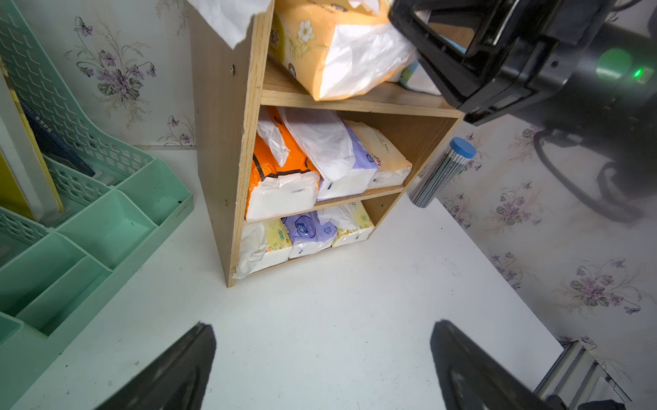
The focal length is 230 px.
Depth comparison of the spot at (170, 61) and the spot at (76, 230): the farther is the spot at (170, 61).
The spot at (217, 327) sits 0.348 metres from the camera.
From the viewpoint of this photo, the spot at (295, 255) is 0.428 metres away.
